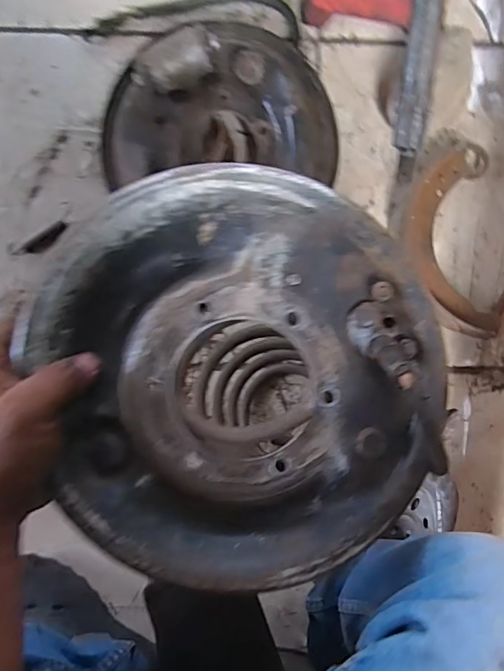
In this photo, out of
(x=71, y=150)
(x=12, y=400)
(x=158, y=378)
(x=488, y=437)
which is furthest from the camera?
(x=71, y=150)

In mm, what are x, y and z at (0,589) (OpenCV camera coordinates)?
(-145, 148, 297)

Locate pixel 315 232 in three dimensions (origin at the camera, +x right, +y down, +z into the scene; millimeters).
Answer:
(42, -64, 339)

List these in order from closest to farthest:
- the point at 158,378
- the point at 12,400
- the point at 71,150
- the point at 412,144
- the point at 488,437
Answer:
the point at 12,400 → the point at 158,378 → the point at 412,144 → the point at 488,437 → the point at 71,150

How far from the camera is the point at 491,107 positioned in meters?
0.656

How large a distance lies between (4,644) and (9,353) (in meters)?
0.170

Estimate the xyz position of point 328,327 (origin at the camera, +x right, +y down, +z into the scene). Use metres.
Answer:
(0.052, -0.004, 0.340)

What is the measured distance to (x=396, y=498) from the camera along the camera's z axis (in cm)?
32.6

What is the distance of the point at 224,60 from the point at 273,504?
496mm

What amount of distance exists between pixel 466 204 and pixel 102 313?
1.600 feet

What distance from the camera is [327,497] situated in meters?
0.345

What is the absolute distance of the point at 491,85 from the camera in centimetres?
65.5

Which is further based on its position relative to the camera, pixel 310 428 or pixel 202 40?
pixel 202 40

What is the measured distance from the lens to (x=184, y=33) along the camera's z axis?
612mm

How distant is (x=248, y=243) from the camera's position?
1.123ft

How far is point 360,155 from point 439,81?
0.116 m

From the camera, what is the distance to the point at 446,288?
1.984 ft

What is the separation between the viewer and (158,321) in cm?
34.2

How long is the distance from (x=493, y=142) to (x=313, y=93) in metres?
0.234

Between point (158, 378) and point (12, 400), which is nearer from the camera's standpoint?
point (12, 400)

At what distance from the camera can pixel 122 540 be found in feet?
1.072

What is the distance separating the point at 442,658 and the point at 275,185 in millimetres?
277

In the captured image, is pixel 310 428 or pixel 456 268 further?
pixel 456 268
